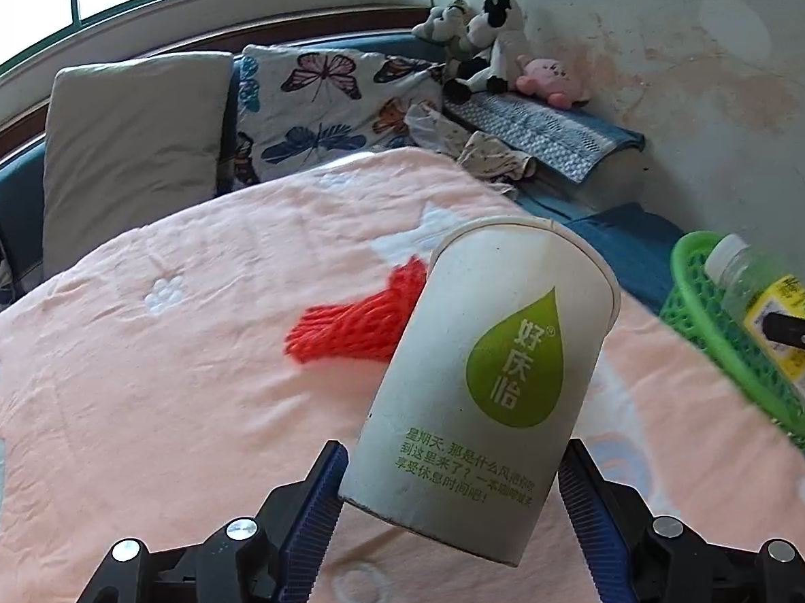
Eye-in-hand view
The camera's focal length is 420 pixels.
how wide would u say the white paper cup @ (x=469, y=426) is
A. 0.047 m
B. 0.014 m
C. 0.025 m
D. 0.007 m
A.
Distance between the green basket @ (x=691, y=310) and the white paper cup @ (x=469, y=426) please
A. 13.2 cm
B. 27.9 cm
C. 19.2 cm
B.
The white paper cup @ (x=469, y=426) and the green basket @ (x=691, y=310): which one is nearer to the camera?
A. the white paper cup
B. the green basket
A.
